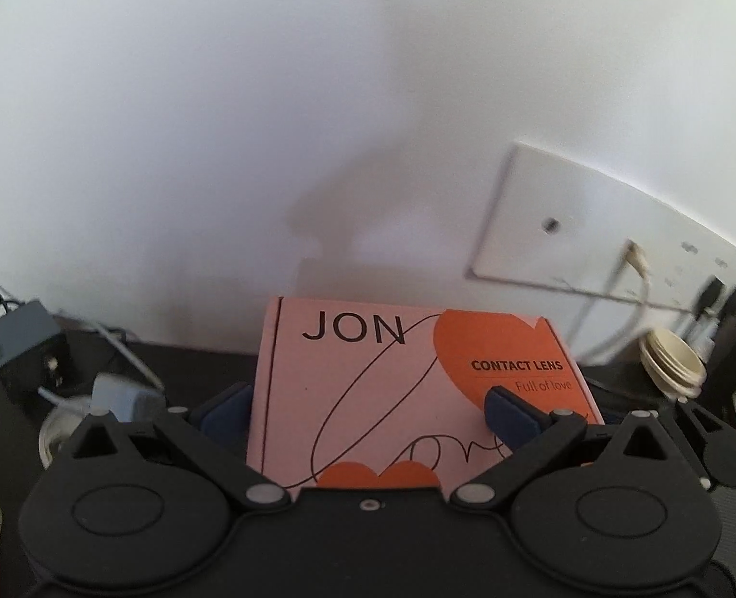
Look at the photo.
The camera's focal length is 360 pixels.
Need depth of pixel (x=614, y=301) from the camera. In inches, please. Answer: Its depth is about 9.8in.
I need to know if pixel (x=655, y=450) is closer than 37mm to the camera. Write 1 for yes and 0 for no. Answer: 0
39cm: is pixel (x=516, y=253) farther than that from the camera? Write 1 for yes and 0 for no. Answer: 0
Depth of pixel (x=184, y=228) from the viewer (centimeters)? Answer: Close to 18.6cm.
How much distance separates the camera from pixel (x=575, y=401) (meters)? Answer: Looks like 0.149m.
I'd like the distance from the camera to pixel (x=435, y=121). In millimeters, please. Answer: Close to 165mm.
